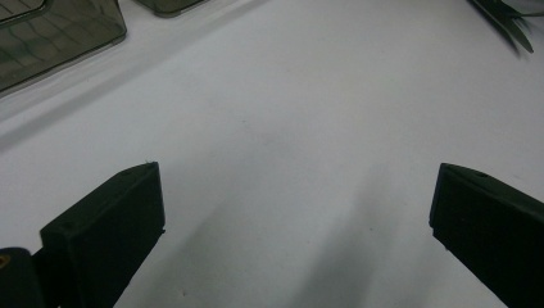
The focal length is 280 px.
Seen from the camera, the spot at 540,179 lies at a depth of 15.4 centimetres.
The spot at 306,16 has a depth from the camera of 21.7 centimetres.
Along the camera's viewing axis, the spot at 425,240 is 12.5 centimetres out.
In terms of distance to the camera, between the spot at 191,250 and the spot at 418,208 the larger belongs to the spot at 418,208.
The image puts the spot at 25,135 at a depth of 13.0 centimetres.
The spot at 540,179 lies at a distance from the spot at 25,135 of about 26.8 centimetres.
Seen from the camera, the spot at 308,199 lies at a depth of 13.0 centimetres.
